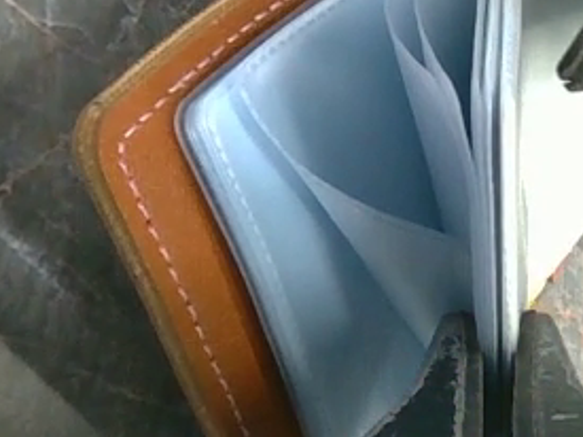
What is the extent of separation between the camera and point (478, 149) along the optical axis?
0.119 m

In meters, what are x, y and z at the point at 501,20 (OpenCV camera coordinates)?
(0.028, -0.027, 0.122)

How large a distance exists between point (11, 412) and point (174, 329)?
20 mm

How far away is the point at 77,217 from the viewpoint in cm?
12.4

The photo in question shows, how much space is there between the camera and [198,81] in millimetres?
116

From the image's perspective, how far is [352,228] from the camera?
0.128 metres

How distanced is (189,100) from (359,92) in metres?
0.025

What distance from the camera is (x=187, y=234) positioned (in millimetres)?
117

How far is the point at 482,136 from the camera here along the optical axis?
0.118m

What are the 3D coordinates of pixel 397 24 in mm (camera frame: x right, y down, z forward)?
(15, -27, 128)

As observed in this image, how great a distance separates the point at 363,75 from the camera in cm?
12.7

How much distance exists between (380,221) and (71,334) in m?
0.041

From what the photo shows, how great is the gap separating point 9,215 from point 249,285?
0.029 m

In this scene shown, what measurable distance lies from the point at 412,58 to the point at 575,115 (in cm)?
6.5

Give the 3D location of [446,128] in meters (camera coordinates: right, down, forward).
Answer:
(0.021, -0.012, 0.125)

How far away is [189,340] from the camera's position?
0.394ft

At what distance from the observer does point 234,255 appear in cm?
12.1

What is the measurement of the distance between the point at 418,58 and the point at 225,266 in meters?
0.039
